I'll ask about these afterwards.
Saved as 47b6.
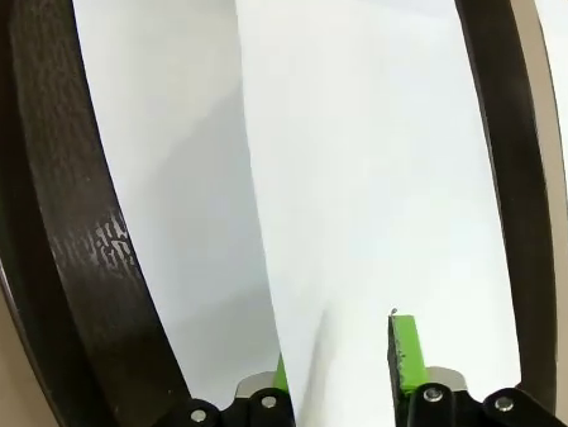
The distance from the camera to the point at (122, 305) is 162 millimetres.
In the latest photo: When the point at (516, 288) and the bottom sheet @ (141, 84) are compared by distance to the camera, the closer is the bottom sheet @ (141, 84).
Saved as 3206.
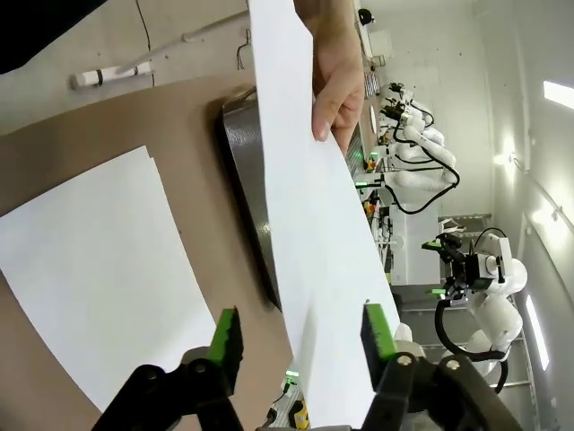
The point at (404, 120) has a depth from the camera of 1949 millimetres.
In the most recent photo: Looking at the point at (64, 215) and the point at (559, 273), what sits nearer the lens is the point at (64, 215).
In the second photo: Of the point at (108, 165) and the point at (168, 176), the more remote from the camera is the point at (168, 176).
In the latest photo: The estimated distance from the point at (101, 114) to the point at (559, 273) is 3471 millimetres.
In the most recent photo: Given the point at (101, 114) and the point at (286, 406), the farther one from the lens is the point at (286, 406).
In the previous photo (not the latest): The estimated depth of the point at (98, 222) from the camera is 157 millimetres.
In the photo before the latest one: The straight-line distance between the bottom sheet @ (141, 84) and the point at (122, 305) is 83 millimetres.
